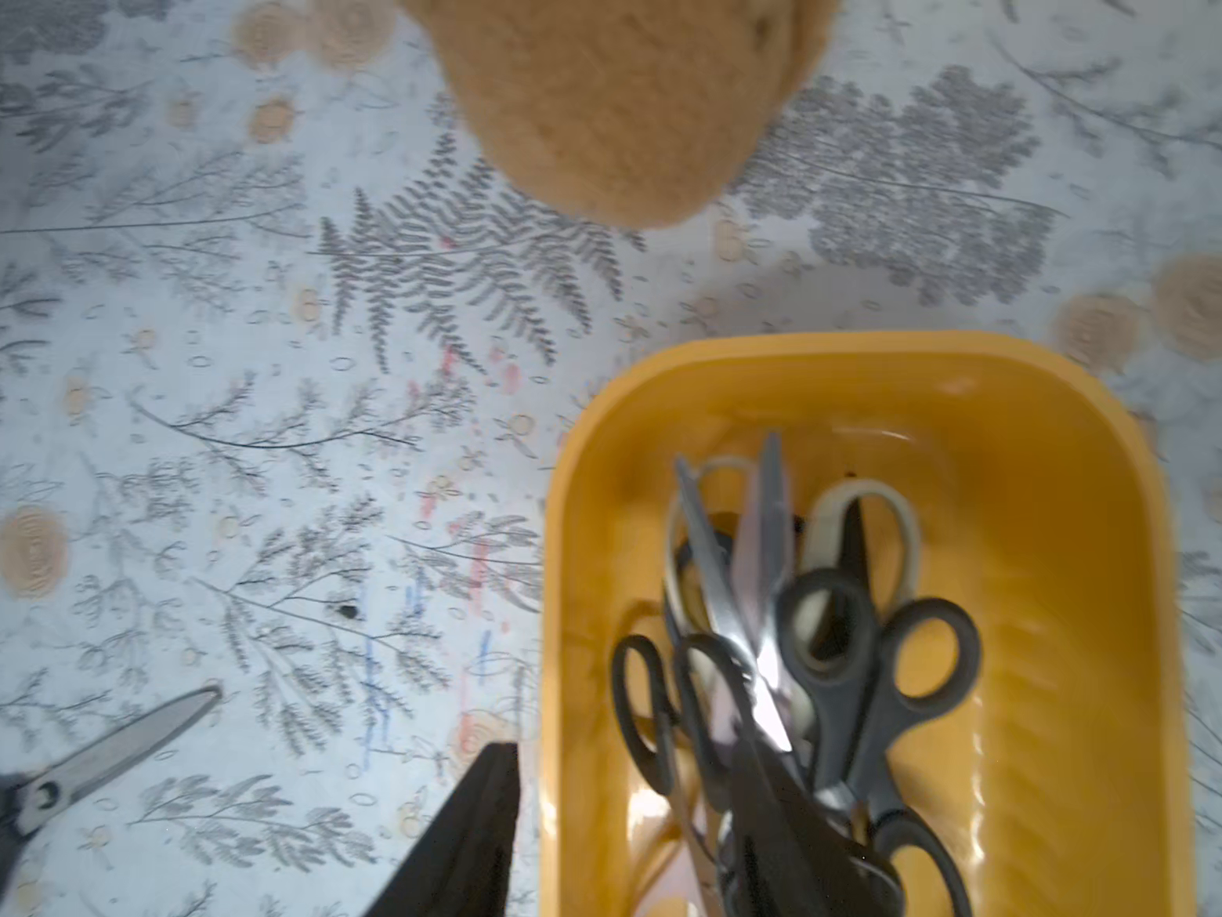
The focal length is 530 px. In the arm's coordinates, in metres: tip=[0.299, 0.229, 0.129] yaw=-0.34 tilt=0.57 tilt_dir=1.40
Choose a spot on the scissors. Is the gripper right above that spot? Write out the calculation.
Scissors: at (7, 808)
Spot straight below the gripper: (654, 648)
Error right in the image ≈ -0.278 m
Error up in the image ≈ -0.073 m
Image right, in the arm's axes = (cos(yaw), sin(yaw)) = (cos(-0.34), sin(-0.34)) = (0.943, -0.333)
Image up, in the arm's axes = (-sin(yaw), cos(yaw)) = (0.333, 0.943)
Move = error right * image right + error up * image up = -0.278 * (0.943, -0.333) + (-0.073) * (0.333, 0.943) = (-0.286, 0.024) m
Goal = tip + move = (0.299, 0.229) + (-0.286, 0.024) = (0.013, 0.253) m
Length of the move = sqrt((-0.286)^2 + 0.024^2) = 0.287 m
Lined up (within 0.02 m)? 0.287 >= 0.02, so no
